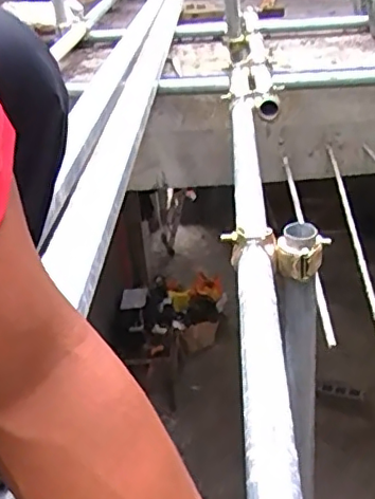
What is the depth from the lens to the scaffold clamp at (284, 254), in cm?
84.8
